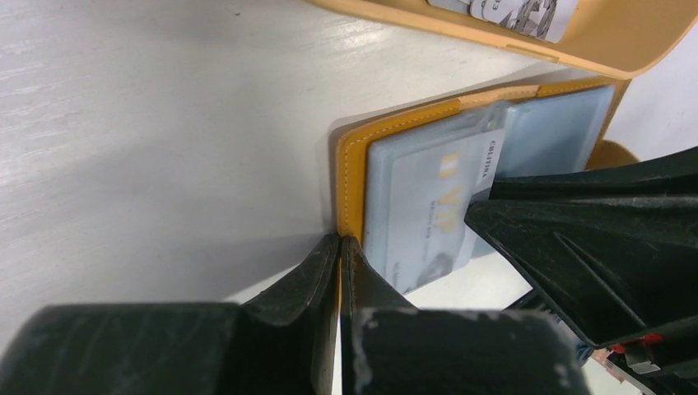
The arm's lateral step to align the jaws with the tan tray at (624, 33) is 11.1 centimetres right.
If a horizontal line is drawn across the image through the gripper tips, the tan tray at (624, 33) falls above it.
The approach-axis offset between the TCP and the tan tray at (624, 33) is 6.0 centimetres.
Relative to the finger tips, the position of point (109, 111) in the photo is higher.
